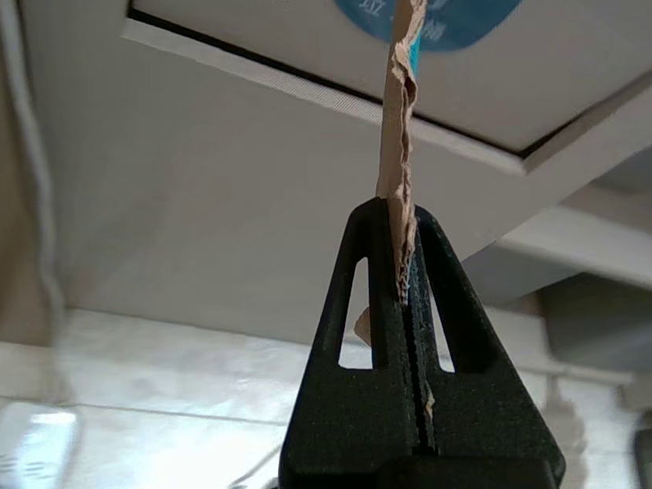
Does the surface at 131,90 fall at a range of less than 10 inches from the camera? No.
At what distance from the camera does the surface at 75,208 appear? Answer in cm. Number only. 47.6
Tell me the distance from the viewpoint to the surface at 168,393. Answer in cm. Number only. 77.0
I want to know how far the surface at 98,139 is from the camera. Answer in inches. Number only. 15.0
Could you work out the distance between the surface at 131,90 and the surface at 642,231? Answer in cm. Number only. 63.3
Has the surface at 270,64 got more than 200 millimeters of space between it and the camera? Yes.
